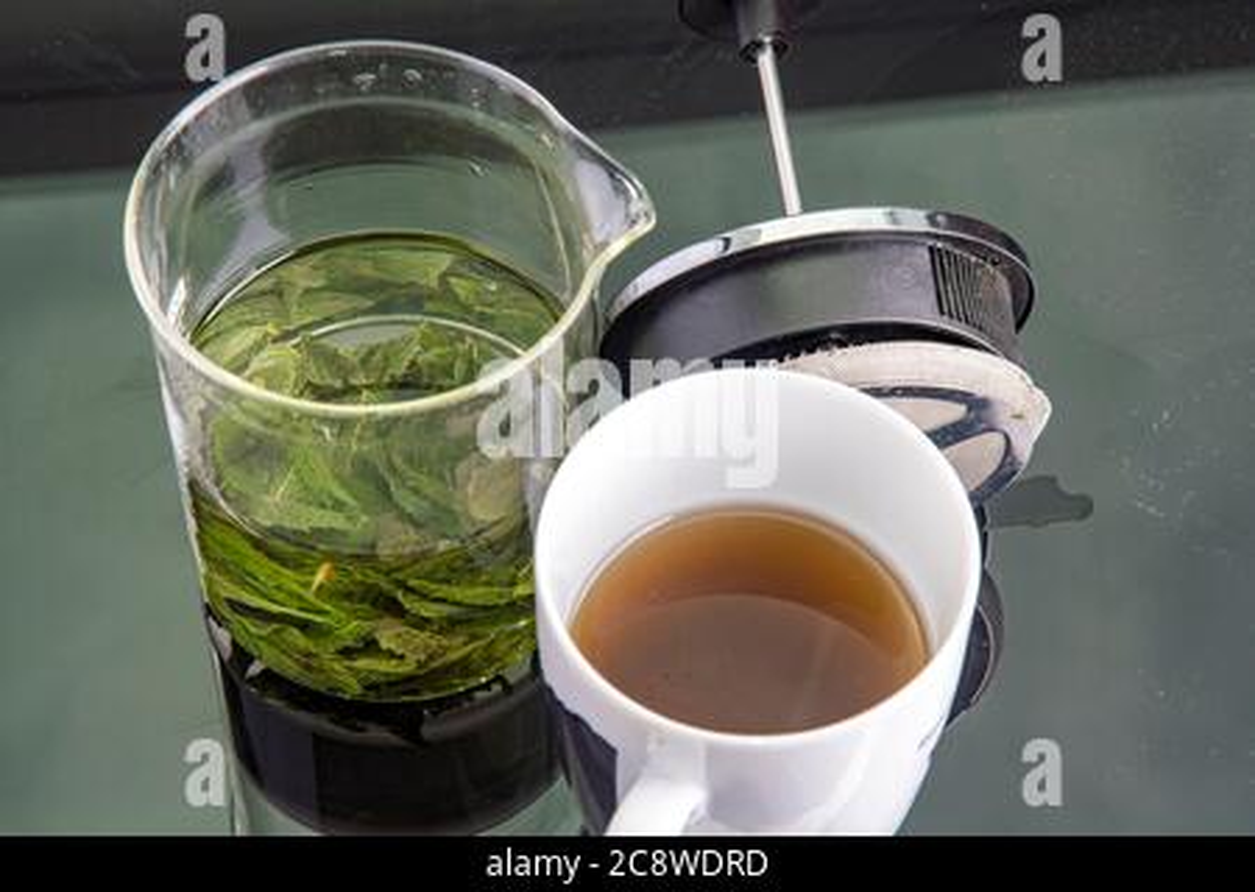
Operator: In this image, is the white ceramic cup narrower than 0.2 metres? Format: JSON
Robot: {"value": true}
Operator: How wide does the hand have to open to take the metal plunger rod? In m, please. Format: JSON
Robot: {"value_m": 0.004}
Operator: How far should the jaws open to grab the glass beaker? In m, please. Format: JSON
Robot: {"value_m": 0.085}
